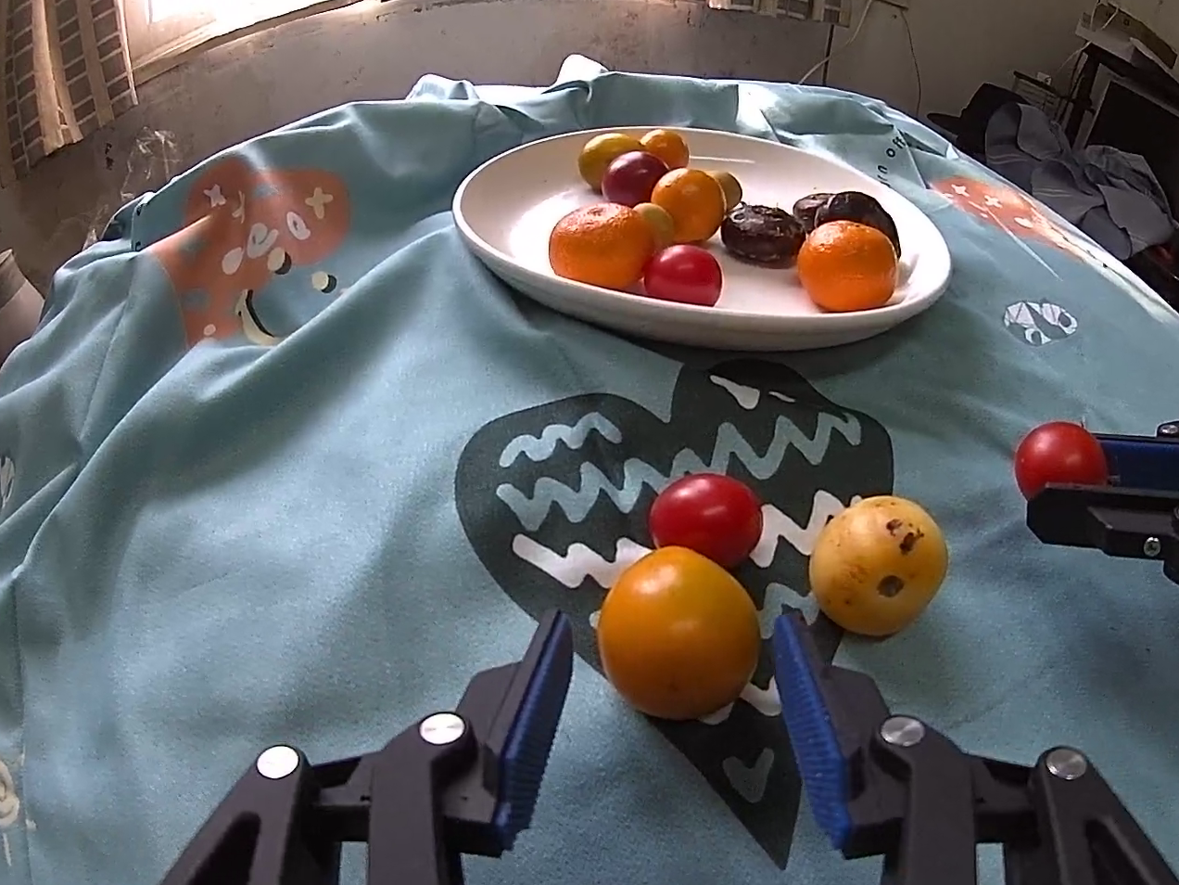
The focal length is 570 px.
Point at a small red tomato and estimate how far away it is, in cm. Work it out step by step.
Pixel: (708, 513)
Endpoints: (654, 500), (761, 531)
Size in the image = √((761 - 654)² + (531 - 500)²) = 111 px
Real size ≈ 3.0 cm
Depth = focal length · real size / size in the image = 570 · 3.0 / 111 = 15.4 cm
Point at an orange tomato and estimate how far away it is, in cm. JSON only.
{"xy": [678, 626], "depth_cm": 11.9}
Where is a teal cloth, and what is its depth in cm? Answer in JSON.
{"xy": [204, 546], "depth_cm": 13.7}
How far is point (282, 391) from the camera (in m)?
0.179
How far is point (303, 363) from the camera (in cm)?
18.7
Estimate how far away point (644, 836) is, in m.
0.112
